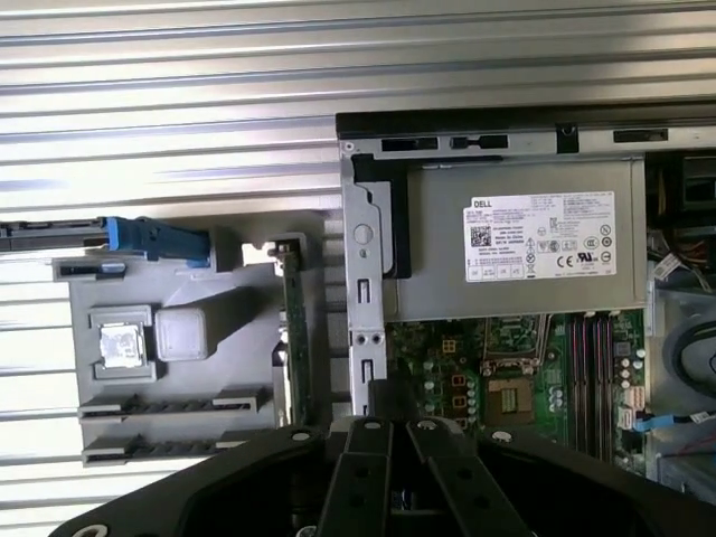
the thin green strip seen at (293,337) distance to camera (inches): 12.2
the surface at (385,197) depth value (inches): 8.2
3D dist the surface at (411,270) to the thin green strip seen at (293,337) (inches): 4.8
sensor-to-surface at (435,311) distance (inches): 8.9
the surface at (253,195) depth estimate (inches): 14.7
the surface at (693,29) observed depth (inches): 14.5
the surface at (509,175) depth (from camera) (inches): 8.8
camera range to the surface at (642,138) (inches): 8.4
